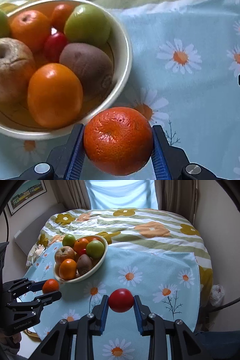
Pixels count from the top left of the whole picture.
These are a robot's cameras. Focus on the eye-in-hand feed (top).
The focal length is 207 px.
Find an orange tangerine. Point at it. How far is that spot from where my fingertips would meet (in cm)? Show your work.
Where the fingertips would meet: pixel (118, 130), depth ~ 13.1 cm
Orange tangerine: pixel (118, 140), depth ~ 9.8 cm
Ahead = object depth - fingertip depth = 9.8 - 13.1 = -3.3 cm
Right of the fingertips ~ 0.0 cm
Down from the fingertips ~ -0.3 cm
Total distance = sqrt(ahead**2 + right**2 + down**2) = sqrt((-3.3)**2 + 0.0**2 + (-0.3)**2) = 3.3 cm
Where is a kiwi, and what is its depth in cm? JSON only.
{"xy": [86, 68], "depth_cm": 20.1}
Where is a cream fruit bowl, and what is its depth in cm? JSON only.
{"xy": [123, 60], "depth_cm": 22.7}
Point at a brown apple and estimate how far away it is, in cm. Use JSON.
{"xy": [4, 68], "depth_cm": 17.1}
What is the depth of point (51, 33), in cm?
25.1
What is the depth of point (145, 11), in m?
0.592
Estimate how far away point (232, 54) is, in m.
0.277
